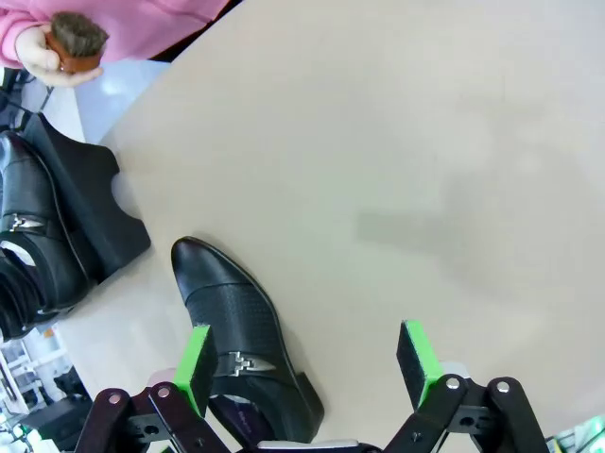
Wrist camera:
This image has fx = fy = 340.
the point at <560, 40> vs the point at <285, 14> closest: the point at <560, 40>
the point at <42, 221> camera distance: 33 cm
the point at <42, 221> → the point at <429, 184> length: 43 cm
estimated depth of the point at <589, 299>: 23 cm
the point at <420, 193> camera range: 29 cm
distance the point at <589, 299> to the point at <266, 12>: 43 cm
estimated depth of the point at <429, 184>: 28 cm
